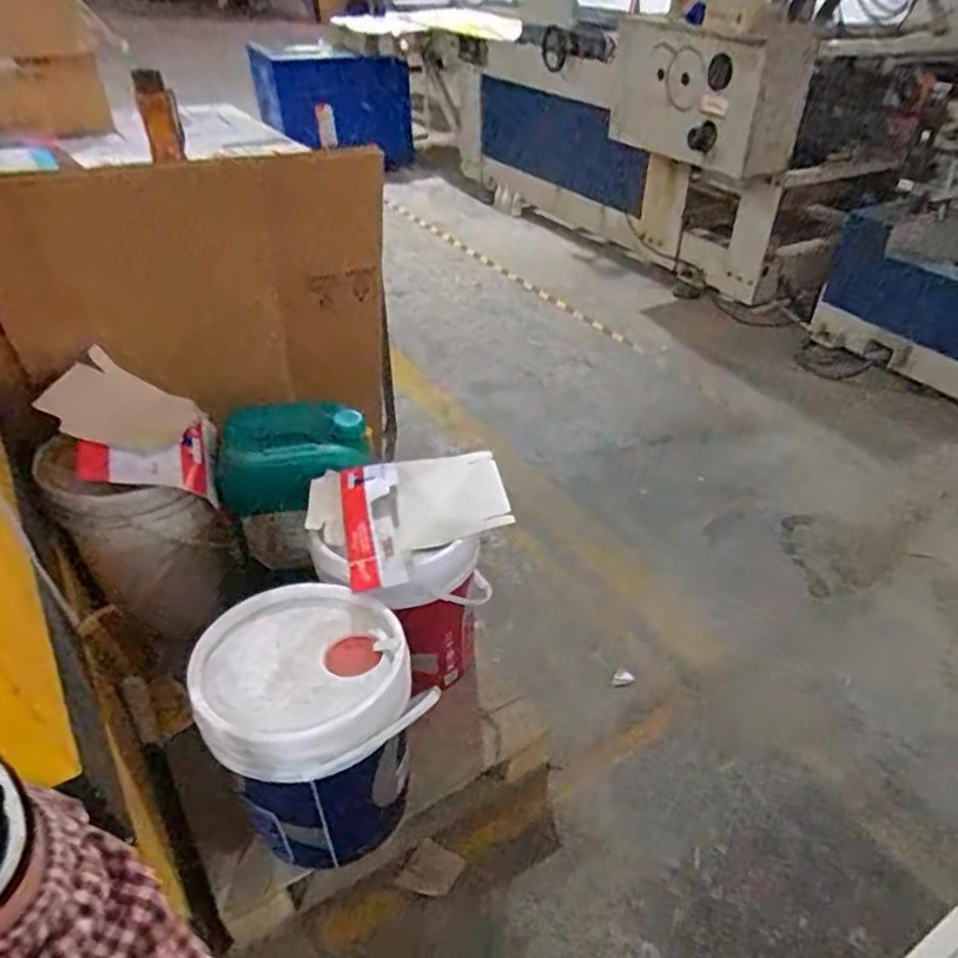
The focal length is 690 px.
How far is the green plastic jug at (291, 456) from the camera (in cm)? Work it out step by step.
Endpoints: (215, 458), (372, 458)
Actual size ≈ 31.5 cm
Size in pixels = 372 - 215 = 157 px
Depth = focal length × actual size / size in pixels = 690 × 31.5 / 157 = 138.4 cm
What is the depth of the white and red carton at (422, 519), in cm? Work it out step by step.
Endpoints: (305, 528), (505, 489)
Actual size ≈ 36.7 cm
Size in pixels = √((505 - 305)² + (528 - 489)²) = 204 px
Depth = focal length × actual size / size in pixels = 690 × 36.7 / 204 = 124.1 cm
